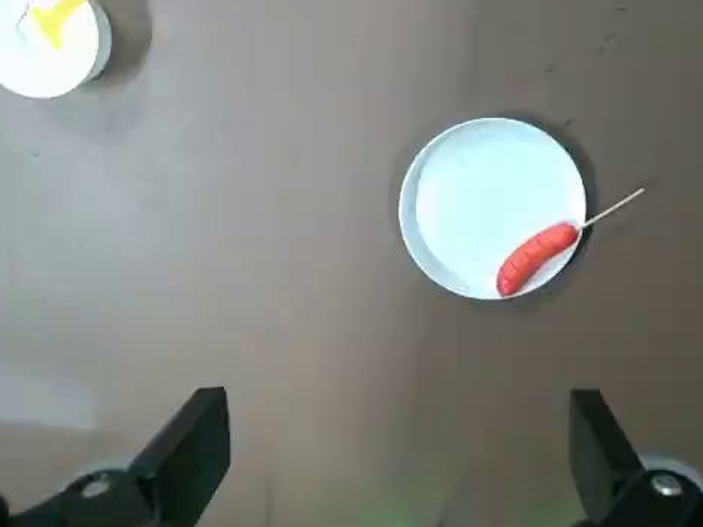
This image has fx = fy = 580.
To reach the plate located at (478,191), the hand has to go right.
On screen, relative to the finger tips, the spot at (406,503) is lower.
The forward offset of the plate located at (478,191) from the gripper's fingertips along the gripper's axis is 17 inches.
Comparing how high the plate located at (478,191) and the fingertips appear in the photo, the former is higher.
